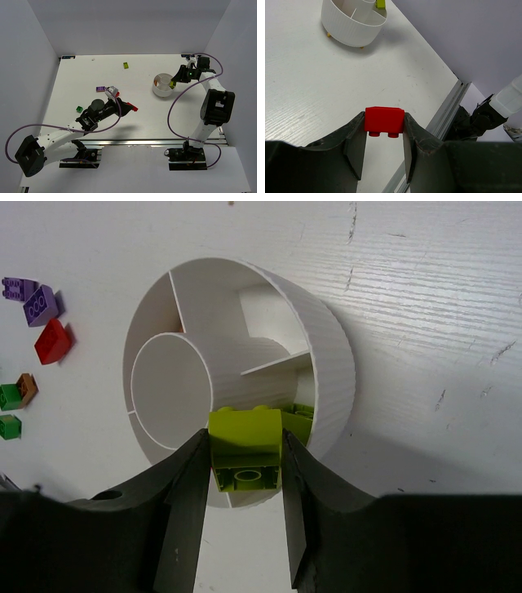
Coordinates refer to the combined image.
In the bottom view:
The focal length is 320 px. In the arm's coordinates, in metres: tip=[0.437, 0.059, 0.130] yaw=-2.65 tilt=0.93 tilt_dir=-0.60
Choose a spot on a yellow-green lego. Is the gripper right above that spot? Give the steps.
Yellow-green lego: pixel (244, 443)
Spot straight below the gripper: (247, 437)
Gap right in the image ≈ 0.004 m
Gap up in the image ≈ 0.000 m
Image right, in the arm's axes = (cos(yaw), sin(yaw)) = (cos(-2.65), sin(-2.65)) = (-0.882, -0.472)
Image up, in the arm's axes = (-sin(yaw), cos(yaw)) = (0.472, -0.882)
Move = gap right × image right + gap up × image up = 0.004 × (-0.882, -0.472) + 0.000 × (0.472, -0.882) = (-0.004, -0.002) m
Target = tip + move = (0.437, 0.059) + (-0.004, -0.002) = (0.433, 0.057) m
Distance to move = √((-0.004)² + (-0.002)²) = 0.004 m
Lined up (within 0.02 m)? 0.004 < 0.02, so yes
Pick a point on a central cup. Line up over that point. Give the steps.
Central cup: pixel (169, 391)
Spot straight below the gripper: (247, 437)
Gap right in the image ≈ -0.071 m
Gap up in the image ≈ 0.019 m
Image right, in the arm's axes = (cos(yaw), sin(yaw)) = (cos(-2.65), sin(-2.65)) = (-0.882, -0.472)
Image up, in the arm's axes = (-sin(yaw), cos(yaw)) = (0.472, -0.882)
Move = gap right × image right + gap up × image up = -0.071 × (-0.882, -0.472) + 0.019 × (0.472, -0.882) = (0.072, 0.017) m
Target = tip + move = (0.437, 0.059) + (0.072, 0.017) = (0.509, 0.076) m
Distance to move = √(0.072² + 0.017²) = 0.074 m
Lined up to begin with (within 0.02 m)? 0.074 ≥ 0.02, so no
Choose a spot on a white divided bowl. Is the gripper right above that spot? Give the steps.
White divided bowl: pixel (328, 376)
Spot straight below the gripper: (247, 437)
Gap right in the image ≈ 0.025 m
Gap up in the image ≈ 0.028 m
Image right, in the arm's axes = (cos(yaw), sin(yaw)) = (cos(-2.65), sin(-2.65)) = (-0.882, -0.472)
Image up, in the arm's axes = (-sin(yaw), cos(yaw)) = (0.472, -0.882)
Move = gap right × image right + gap up × image up = 0.025 × (-0.882, -0.472) + 0.028 × (0.472, -0.882) = (-0.009, -0.036) m
Target = tip + move = (0.437, 0.059) + (-0.009, -0.036) = (0.428, 0.023) m
Distance to move = √((-0.009)² + (-0.036)²) = 0.037 m
Lined up (within 0.02 m)? 0.037 ≥ 0.02, so no
